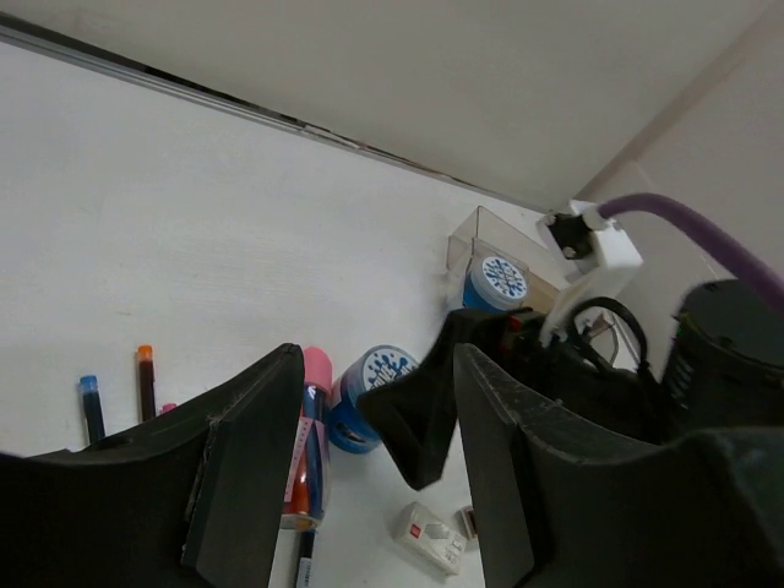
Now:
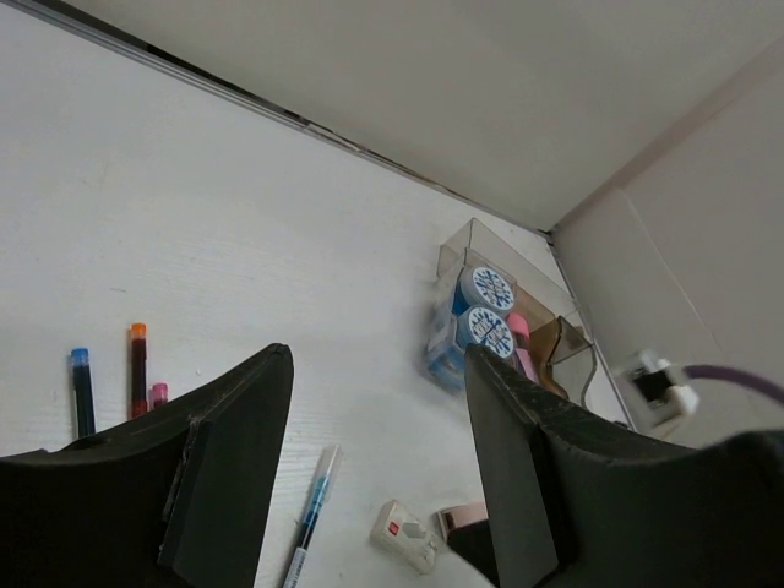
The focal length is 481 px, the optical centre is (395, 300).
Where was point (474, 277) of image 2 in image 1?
[484, 268]
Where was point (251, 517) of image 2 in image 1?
on the gripper
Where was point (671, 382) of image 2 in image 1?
moved
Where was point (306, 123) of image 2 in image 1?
[303, 125]
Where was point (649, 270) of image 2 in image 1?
[669, 242]
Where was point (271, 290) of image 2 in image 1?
[276, 299]
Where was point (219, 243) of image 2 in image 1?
[221, 256]
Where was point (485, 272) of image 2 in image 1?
[495, 261]
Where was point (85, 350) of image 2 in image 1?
[93, 377]
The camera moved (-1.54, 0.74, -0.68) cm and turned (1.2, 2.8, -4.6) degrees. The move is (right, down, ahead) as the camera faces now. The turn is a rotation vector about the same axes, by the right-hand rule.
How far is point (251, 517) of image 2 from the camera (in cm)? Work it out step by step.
Match in image 1: it moves with the camera, so can't triangulate
Estimated depth ~ 10.7 cm
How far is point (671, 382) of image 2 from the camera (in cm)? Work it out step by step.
Match in image 1: it moved, so can't triangulate
Estimated depth ~ 26.5 cm
